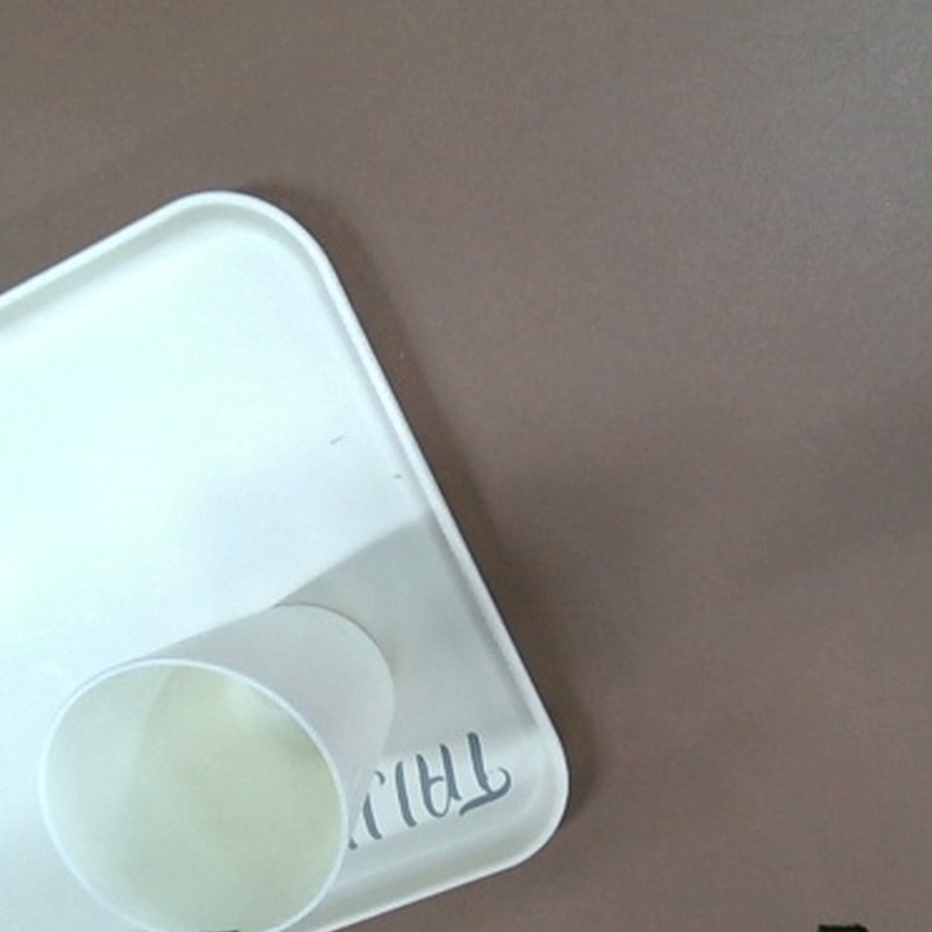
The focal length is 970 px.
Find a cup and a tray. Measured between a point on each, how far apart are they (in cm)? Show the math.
Cup: at (174, 848), depth ~ 26.6 cm
Tray: at (156, 447), depth ~ 29.3 cm
Gap across the image ~ 11.6 cm
Depth gap = 29.3 - 26.6 = 2.7 cm
Straight-line distance = sqrt(gap across the image**2 + depth gap**2) = sqrt(11.6**2 + 2.7**2) = 11.9 cm
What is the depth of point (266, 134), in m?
0.271
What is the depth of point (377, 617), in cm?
30.3
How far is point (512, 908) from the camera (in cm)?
32.8
